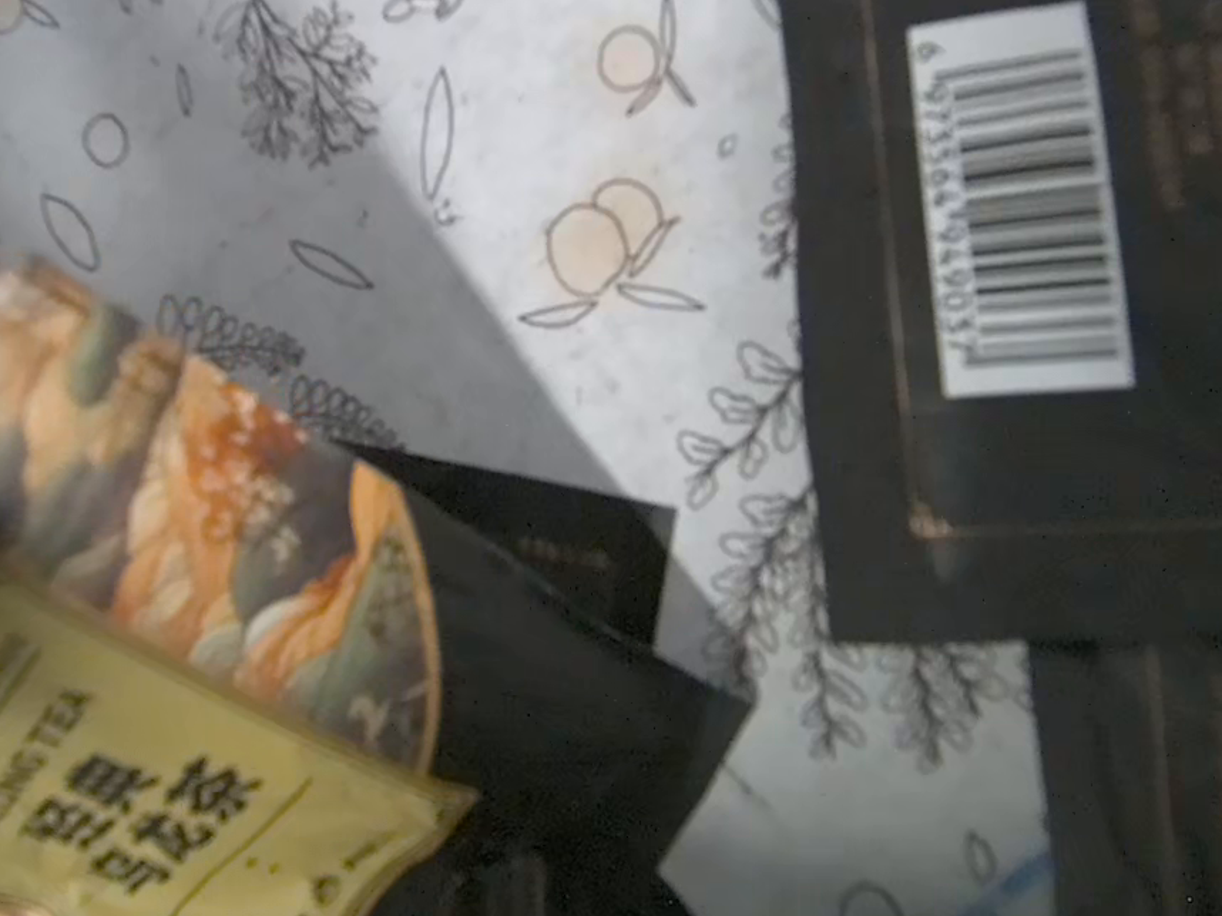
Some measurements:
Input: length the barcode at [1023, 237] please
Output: approx. 3.6 centimeters
